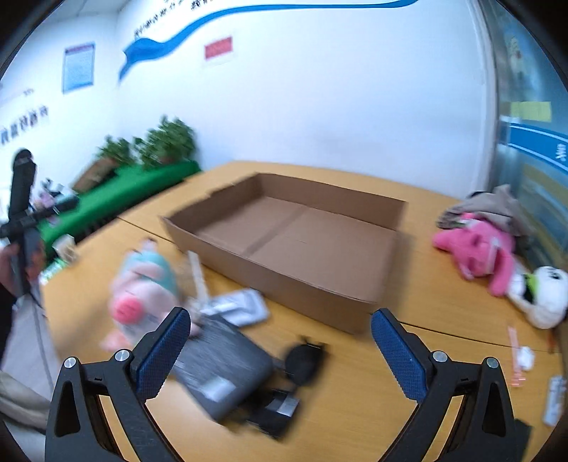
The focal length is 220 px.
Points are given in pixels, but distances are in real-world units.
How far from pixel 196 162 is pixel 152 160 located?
0.314 metres

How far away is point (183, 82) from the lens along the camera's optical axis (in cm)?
105.2

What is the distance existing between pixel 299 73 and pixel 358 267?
0.940 m

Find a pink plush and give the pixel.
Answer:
(479,245)

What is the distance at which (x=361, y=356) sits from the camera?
0.814 feet

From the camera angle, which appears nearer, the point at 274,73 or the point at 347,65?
the point at 347,65

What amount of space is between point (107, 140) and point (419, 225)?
2.691m

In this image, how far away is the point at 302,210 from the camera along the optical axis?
594 mm

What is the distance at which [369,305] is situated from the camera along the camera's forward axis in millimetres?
225

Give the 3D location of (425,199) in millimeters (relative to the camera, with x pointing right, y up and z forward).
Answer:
(557, 177, 696)

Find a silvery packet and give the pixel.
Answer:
(238,306)

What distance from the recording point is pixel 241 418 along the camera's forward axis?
0.614 feet

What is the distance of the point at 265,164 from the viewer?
1.099 m

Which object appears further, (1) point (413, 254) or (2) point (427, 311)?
(1) point (413, 254)

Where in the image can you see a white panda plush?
(540,295)

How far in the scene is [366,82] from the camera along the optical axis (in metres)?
0.694

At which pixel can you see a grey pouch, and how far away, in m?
(220, 370), 0.203 m

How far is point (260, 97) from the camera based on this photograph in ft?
3.087

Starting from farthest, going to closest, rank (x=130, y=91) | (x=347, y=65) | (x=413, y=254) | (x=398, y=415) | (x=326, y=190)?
(x=130, y=91), (x=347, y=65), (x=326, y=190), (x=413, y=254), (x=398, y=415)

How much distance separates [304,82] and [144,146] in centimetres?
109.0

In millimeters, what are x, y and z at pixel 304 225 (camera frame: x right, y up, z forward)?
(56, 48, 523)
